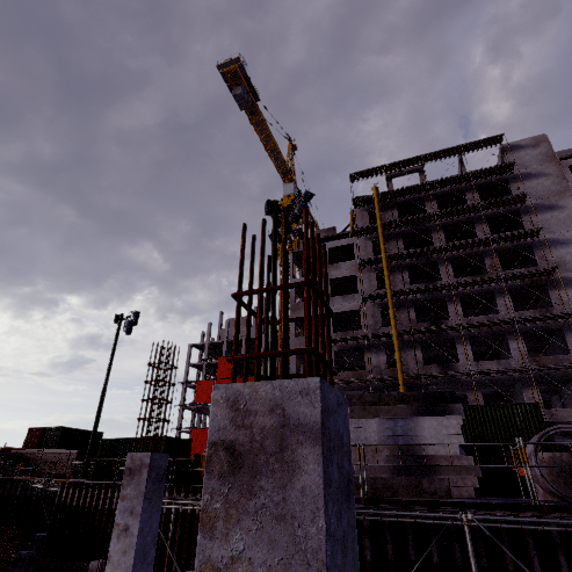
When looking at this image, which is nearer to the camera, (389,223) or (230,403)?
(230,403)

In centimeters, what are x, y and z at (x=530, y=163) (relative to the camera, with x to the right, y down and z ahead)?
(2470, -1244, 3818)

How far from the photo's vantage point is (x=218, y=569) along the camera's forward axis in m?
1.61

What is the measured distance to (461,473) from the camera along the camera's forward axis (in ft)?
40.4

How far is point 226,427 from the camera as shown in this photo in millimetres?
1879

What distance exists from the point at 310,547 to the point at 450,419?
1298cm

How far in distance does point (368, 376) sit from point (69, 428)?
113 feet

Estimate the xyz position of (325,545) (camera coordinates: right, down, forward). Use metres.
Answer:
(0.16, 1.04, 1.52)

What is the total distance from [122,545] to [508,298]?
109 feet

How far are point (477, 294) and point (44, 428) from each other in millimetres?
49031

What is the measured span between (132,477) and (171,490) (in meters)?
14.9

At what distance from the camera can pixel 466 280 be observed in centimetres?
3530

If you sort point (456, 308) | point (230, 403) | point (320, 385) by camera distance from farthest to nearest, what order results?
point (456, 308) → point (230, 403) → point (320, 385)

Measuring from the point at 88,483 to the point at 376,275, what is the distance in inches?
1239

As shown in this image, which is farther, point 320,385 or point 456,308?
point 456,308

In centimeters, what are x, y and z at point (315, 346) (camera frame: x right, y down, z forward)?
(16, 34, 213)

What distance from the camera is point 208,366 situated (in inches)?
2827

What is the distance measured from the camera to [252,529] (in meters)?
1.63

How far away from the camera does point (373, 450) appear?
43.9 ft

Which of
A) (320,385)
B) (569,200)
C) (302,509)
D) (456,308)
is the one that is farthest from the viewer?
(569,200)

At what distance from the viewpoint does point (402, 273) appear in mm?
36003

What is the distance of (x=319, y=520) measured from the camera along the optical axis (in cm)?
156

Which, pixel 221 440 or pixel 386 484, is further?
pixel 386 484
